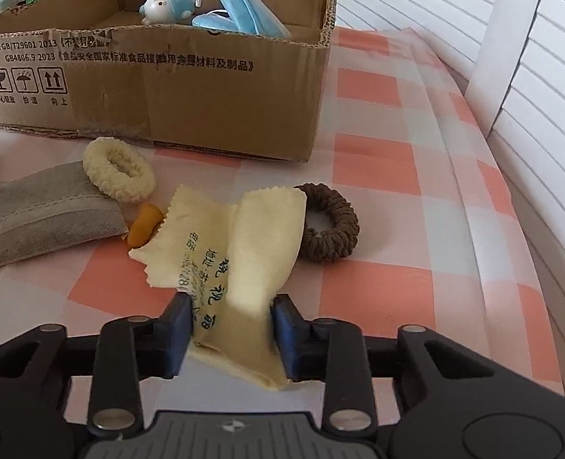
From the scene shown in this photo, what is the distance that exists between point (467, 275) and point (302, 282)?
3.54 inches

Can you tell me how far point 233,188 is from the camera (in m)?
0.226

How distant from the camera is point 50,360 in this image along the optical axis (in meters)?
0.068

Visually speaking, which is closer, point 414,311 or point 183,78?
point 414,311

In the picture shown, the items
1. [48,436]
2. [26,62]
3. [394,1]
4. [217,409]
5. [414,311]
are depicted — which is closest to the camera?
[48,436]

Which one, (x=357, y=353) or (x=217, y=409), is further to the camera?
(x=217, y=409)

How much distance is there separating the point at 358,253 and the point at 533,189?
226 mm

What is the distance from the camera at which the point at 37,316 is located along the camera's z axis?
0.153m

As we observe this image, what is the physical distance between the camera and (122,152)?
0.210 meters

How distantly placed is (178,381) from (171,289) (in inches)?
1.83

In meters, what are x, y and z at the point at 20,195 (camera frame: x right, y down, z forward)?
(-0.139, -0.017, 0.181)

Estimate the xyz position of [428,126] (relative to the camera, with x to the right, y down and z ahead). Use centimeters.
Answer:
(11.7, -7.9, 29.5)

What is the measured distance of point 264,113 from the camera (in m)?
0.214

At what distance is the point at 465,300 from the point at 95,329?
0.175 meters

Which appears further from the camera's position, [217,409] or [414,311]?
[414,311]

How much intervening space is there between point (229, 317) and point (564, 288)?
303 millimetres

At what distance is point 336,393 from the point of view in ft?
0.219

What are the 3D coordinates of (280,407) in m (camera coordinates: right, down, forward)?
(0.001, 0.067, 0.140)

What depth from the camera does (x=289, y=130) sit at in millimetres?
220

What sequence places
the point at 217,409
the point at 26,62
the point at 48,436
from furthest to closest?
the point at 26,62
the point at 217,409
the point at 48,436

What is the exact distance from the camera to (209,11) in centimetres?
37.7

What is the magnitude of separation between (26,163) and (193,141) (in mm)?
116

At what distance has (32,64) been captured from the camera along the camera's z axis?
20.0 cm
